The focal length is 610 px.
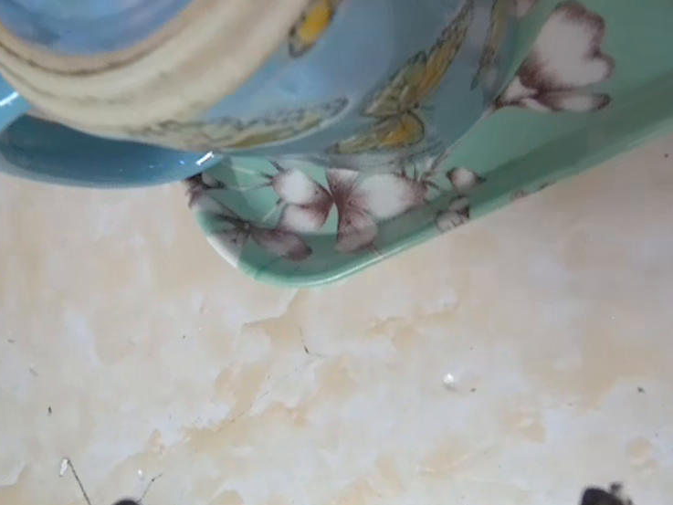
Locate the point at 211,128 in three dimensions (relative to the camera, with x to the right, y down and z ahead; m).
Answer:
(-0.020, -0.019, 0.096)

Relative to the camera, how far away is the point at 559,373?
0.176 metres

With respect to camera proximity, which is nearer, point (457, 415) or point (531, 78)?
point (531, 78)

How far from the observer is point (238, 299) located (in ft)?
0.731

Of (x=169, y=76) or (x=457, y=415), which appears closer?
(x=169, y=76)

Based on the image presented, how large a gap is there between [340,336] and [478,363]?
0.046 metres

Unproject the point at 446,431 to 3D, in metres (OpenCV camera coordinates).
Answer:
(0.033, 0.049, 0.192)

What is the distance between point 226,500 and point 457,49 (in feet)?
0.557

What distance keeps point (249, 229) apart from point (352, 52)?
4.74 inches

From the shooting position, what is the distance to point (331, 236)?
0.200 m

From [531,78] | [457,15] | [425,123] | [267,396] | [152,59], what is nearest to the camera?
[152,59]

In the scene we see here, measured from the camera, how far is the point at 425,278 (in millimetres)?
192

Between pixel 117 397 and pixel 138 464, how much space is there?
0.081ft

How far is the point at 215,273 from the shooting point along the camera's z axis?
0.226 metres

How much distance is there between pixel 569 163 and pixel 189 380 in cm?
15.2

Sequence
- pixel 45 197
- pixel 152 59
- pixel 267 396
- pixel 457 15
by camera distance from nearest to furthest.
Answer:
pixel 152 59 < pixel 457 15 < pixel 267 396 < pixel 45 197

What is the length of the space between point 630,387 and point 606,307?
0.068ft

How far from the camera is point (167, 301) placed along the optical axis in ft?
0.777

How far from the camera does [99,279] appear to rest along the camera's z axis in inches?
9.89

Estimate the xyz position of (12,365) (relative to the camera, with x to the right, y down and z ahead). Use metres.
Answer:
(-0.138, 0.043, 0.274)

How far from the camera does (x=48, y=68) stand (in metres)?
0.093

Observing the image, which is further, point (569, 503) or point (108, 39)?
point (569, 503)

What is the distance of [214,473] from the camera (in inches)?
9.07
